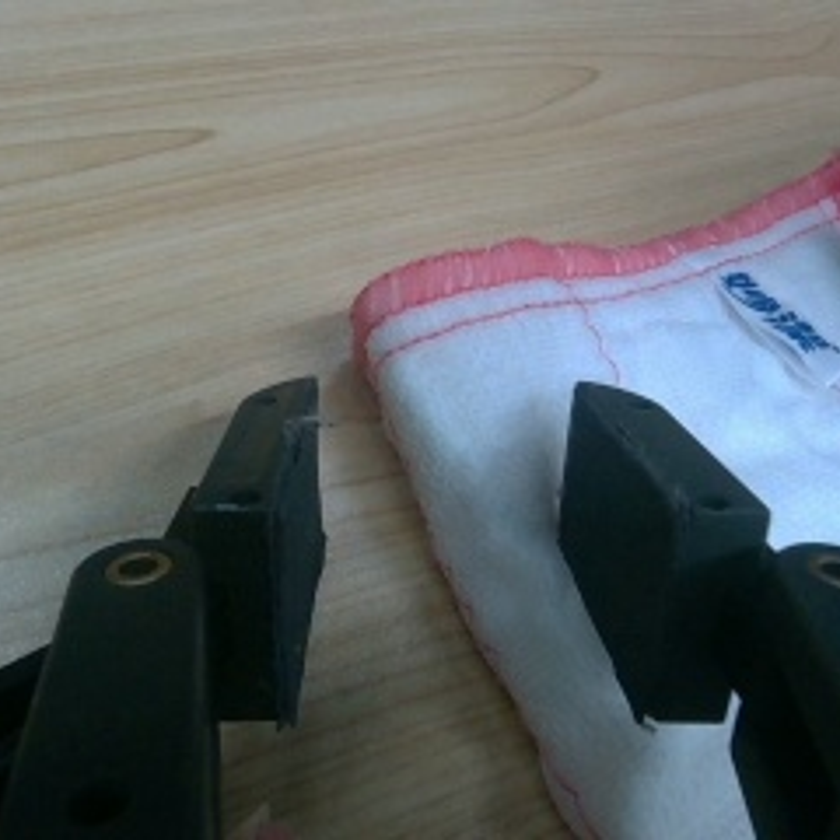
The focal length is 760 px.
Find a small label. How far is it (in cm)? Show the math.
Pixel: (764, 309)
Edges: (727, 277), (837, 376)
Apparent span = √((837 - 727)² + (376 - 277)²) = 148 px
Real span ≈ 2.6 cm
Distance from the camera = focal length × real span / apparent span = 760 × 2.6 / 148 = 13.4 cm
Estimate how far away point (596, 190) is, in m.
0.162
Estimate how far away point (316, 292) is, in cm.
13.1
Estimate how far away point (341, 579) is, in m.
0.107
